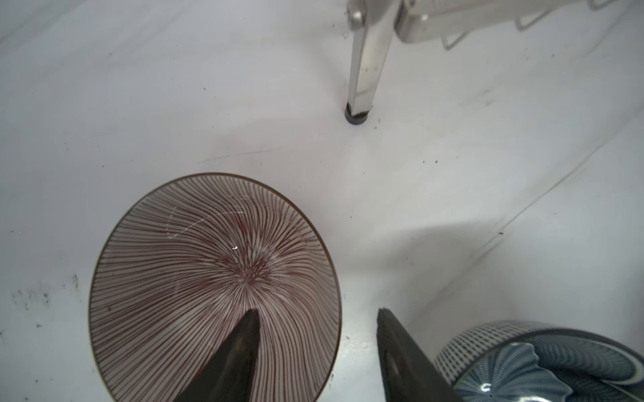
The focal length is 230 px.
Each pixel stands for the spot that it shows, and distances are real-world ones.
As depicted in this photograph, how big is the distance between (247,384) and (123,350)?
72 millimetres

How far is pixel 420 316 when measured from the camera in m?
0.151

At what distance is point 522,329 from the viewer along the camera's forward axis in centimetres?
9.7

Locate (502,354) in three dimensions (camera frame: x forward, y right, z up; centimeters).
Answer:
(13.2, 10.8, -8.7)

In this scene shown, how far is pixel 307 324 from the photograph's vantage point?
128 mm

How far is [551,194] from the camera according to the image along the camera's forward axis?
149 millimetres

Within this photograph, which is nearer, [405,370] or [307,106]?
[405,370]

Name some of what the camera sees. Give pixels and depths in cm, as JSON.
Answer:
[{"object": "pink ribbed bowl", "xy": [212, 271], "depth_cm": 14.6}]

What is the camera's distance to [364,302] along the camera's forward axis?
6.06 inches

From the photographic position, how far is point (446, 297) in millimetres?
151

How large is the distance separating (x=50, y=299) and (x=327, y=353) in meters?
0.211

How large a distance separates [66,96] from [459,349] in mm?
301

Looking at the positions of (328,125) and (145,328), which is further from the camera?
(328,125)

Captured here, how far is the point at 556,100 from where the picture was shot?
15.2cm

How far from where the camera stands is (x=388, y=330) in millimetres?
81

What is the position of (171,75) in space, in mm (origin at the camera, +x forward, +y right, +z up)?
(167, -109, 83)

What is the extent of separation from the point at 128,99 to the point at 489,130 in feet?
0.852

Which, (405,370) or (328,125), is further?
(328,125)
